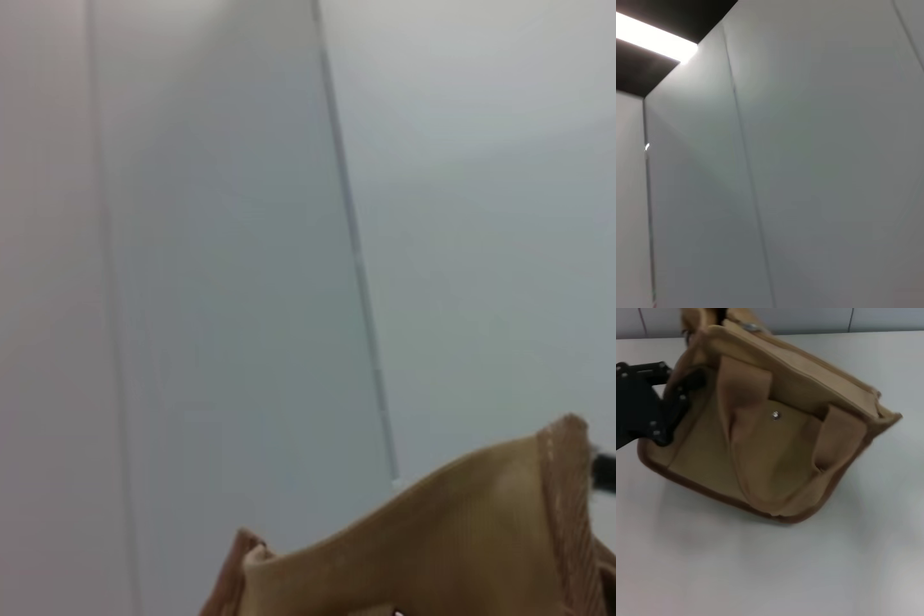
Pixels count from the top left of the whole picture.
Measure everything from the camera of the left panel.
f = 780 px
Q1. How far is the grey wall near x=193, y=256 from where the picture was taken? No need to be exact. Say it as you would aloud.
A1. seventy-two centimetres

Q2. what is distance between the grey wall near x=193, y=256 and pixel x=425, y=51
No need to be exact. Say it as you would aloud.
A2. forty-seven centimetres

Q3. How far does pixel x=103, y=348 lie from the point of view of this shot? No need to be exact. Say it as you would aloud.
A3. sixty centimetres

